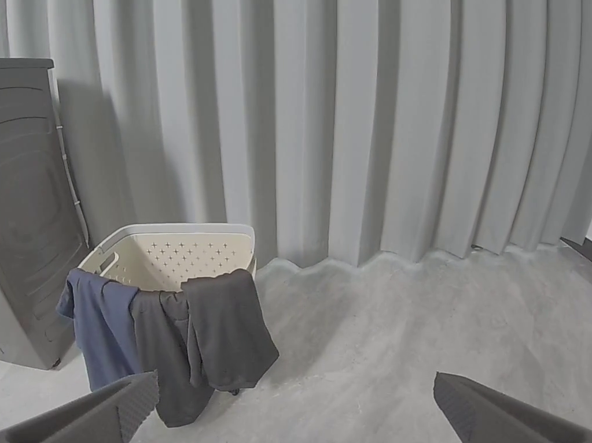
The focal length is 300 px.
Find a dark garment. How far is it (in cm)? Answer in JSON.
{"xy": [239, 350], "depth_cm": 54.9}
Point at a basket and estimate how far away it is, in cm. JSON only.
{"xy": [146, 254], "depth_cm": 79.0}
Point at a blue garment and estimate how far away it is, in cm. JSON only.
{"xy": [96, 301], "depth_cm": 53.7}
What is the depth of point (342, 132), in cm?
99.5
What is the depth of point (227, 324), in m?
0.535
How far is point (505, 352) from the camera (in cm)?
74.0
